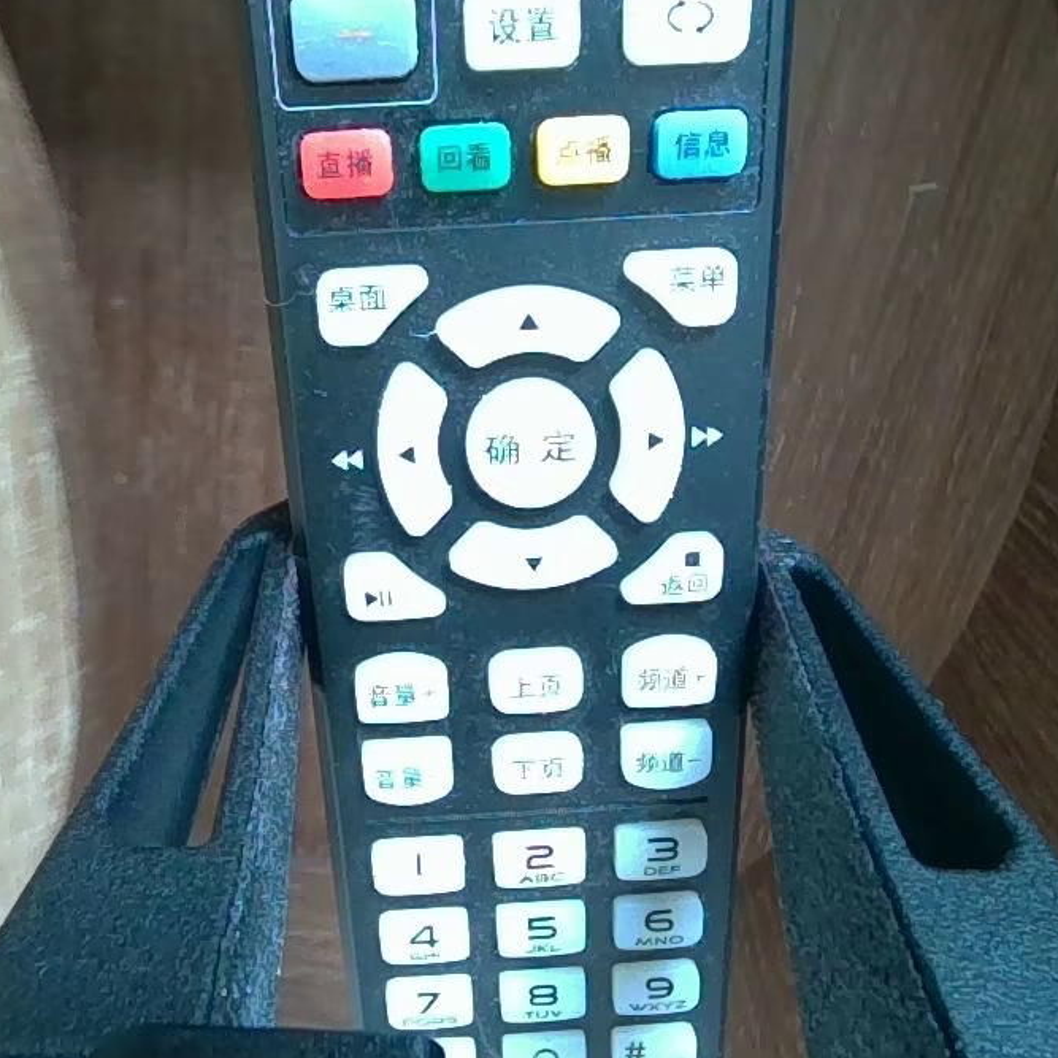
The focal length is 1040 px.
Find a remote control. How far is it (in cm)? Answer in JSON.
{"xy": [522, 140], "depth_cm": 9.0}
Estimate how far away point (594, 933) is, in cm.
11.9
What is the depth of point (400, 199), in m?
0.092
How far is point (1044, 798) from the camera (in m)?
0.208
